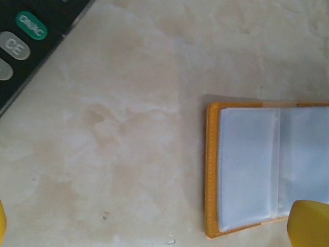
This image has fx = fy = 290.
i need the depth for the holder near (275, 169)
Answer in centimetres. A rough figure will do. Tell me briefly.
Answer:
Looks like 25 centimetres.
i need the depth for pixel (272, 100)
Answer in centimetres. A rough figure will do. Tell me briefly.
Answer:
Looks like 26 centimetres.
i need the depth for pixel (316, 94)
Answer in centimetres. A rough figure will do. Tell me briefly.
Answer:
Looks like 28 centimetres.
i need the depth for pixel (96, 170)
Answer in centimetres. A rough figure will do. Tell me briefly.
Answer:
Looks like 19 centimetres.
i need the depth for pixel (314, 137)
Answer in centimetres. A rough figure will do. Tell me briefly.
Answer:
Looks like 27 centimetres.
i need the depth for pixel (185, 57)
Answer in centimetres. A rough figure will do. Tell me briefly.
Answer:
Looks like 21 centimetres.
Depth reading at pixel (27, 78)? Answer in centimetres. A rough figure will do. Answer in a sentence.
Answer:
I'd say 15 centimetres.
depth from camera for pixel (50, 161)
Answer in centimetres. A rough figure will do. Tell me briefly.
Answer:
Looks like 17 centimetres.
